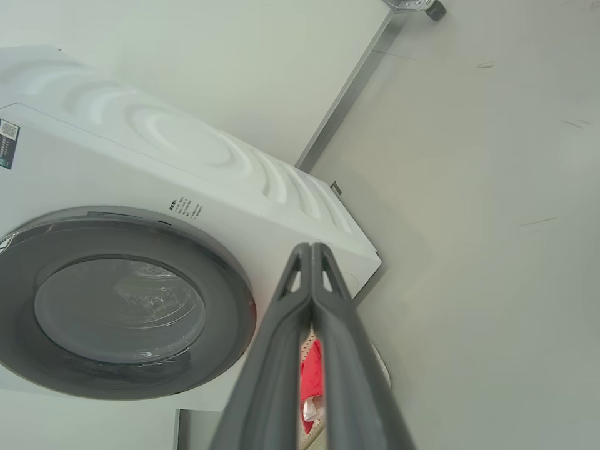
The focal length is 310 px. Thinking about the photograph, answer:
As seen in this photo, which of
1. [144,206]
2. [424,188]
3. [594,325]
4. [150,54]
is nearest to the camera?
[594,325]

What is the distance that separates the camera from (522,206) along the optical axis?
0.47 m

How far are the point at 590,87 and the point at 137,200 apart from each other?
0.69 metres

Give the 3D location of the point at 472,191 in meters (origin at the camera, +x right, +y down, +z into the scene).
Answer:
(0.309, -0.060, 0.558)

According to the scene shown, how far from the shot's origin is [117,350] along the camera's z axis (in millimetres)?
573

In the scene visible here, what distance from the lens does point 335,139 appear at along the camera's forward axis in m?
1.17

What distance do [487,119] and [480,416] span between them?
20.29 inches

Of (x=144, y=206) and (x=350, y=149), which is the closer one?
(x=144, y=206)

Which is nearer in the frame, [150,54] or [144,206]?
[144,206]

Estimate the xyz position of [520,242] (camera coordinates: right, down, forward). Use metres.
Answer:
(0.323, 0.025, 0.445)

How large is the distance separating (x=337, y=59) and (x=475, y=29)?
0.41 meters

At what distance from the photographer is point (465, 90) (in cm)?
67.9

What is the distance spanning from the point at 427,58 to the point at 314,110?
1.241ft

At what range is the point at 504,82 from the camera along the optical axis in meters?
0.60

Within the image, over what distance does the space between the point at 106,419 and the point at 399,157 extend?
1374mm

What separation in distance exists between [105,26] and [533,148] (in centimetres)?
106.7

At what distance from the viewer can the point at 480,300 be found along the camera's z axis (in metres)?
0.46

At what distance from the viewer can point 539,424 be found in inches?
13.07

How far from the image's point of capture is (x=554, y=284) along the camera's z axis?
0.39m

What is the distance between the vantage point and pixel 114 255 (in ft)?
1.53

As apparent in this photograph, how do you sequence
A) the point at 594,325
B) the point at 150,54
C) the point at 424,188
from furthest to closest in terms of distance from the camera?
1. the point at 150,54
2. the point at 424,188
3. the point at 594,325

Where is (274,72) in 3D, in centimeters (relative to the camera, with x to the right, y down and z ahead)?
(-8.4, -47.8, 100.6)
